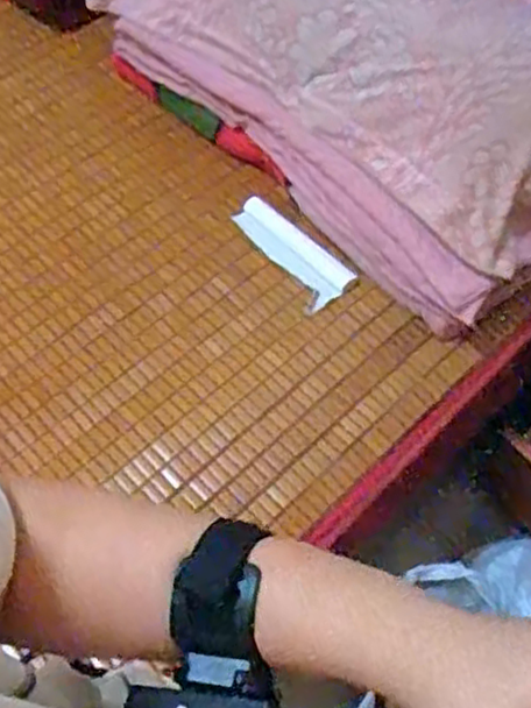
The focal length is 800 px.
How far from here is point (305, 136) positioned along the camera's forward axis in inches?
44.34

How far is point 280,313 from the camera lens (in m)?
1.07

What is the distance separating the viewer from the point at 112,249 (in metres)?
1.15

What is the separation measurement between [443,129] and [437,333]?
0.26 m

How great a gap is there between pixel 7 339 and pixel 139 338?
183 millimetres

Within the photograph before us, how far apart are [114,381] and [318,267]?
0.32 metres

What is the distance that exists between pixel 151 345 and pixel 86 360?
8.4 cm

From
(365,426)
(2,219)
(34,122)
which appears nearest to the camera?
(365,426)

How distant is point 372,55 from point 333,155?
14.4cm

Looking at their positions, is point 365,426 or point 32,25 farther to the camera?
point 32,25

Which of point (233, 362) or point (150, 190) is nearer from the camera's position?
point (233, 362)

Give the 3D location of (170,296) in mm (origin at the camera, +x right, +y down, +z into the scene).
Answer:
(-127, -78, 1089)

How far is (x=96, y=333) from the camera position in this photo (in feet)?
3.45

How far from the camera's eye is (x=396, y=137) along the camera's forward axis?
3.424 feet

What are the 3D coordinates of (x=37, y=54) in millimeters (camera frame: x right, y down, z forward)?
(-374, -495, 1337)

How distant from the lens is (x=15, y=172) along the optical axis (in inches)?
48.28

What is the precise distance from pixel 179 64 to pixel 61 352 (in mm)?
503

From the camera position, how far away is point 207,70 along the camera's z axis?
1214 millimetres

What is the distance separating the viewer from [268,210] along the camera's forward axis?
1.16 meters

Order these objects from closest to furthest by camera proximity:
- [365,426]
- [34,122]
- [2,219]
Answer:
[365,426], [2,219], [34,122]

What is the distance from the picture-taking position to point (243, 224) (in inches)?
45.04

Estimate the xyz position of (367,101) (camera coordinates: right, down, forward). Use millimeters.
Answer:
(137, -340, 1065)

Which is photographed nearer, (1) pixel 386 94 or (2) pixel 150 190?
(1) pixel 386 94
